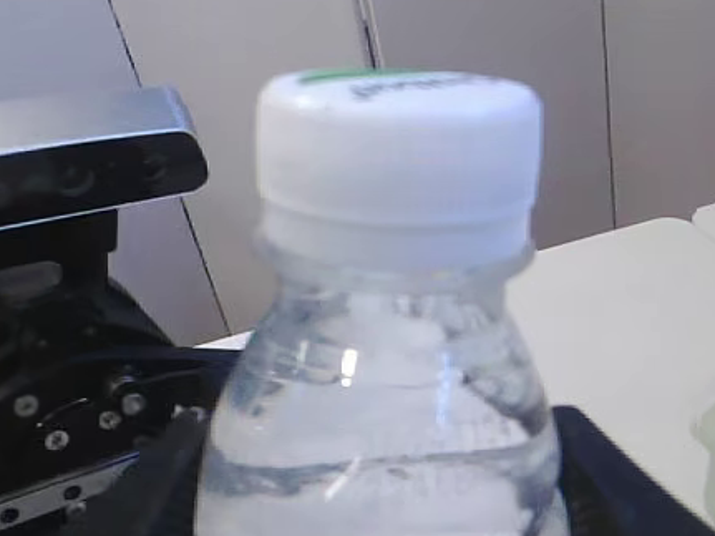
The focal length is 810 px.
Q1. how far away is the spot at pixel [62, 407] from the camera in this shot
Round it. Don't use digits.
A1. twenty centimetres

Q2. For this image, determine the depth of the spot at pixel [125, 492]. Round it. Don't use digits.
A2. nine centimetres

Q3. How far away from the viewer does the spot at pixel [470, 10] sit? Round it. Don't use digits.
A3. one hundred thirty-three centimetres

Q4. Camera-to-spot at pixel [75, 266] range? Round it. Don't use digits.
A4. twenty-two centimetres

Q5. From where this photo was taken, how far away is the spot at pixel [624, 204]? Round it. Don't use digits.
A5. one hundred sixty centimetres

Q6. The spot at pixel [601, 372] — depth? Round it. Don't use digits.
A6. sixty-nine centimetres

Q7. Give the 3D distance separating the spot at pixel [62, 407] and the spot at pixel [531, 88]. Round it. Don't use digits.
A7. one hundred thirty-three centimetres

